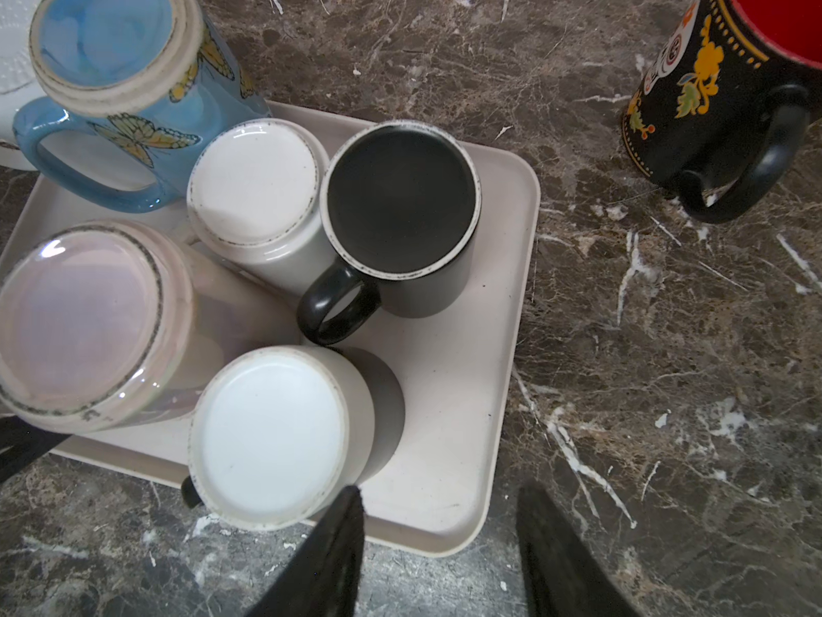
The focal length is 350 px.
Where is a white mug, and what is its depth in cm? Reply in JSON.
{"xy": [254, 182], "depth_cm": 18.8}
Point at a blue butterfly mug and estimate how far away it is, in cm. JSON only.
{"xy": [144, 81], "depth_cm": 16.2}
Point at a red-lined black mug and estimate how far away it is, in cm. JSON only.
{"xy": [759, 64], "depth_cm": 17.6}
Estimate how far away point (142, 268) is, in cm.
14.2
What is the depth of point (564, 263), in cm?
26.4
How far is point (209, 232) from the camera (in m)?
0.183
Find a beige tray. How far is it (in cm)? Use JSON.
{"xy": [447, 353], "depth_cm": 24.8}
